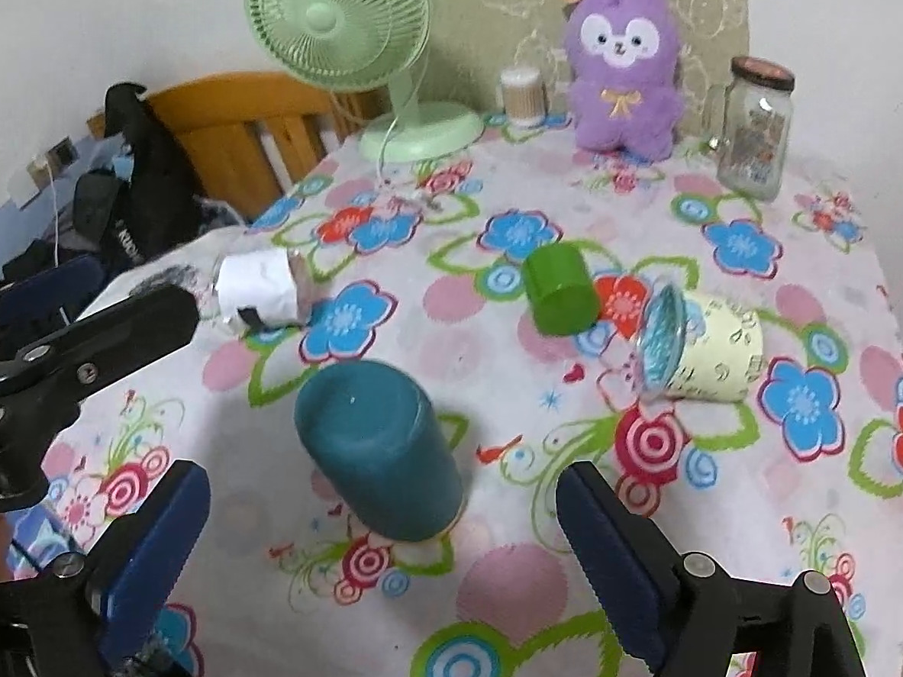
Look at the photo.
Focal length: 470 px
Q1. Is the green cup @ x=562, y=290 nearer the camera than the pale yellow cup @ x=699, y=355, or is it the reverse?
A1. That would be the pale yellow cup.

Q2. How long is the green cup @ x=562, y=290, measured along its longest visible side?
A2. That's around 6.7 cm.

